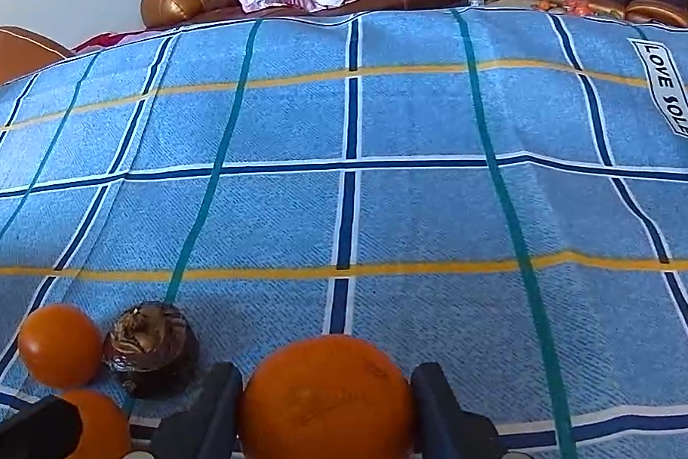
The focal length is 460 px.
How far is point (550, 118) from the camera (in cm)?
25.2
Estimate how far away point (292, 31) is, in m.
0.32
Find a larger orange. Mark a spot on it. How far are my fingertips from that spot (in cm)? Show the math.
Where the fingertips would meet: pixel (326, 381), depth: about 12.9 cm
Larger orange: pixel (327, 407), depth: about 10.0 cm
Ahead = object depth - fingertip depth = 10.0 - 12.9 = -2.9 cm
Right of the fingertips: about 0.0 cm
Down from the fingertips: about -0.2 cm
Distance = sqrt(ahead^2 + right^2 + down^2) = sqrt((-2.9)^2 + 0.0^2 + (-0.2)^2) = 2.9 cm
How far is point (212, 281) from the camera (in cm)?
20.5
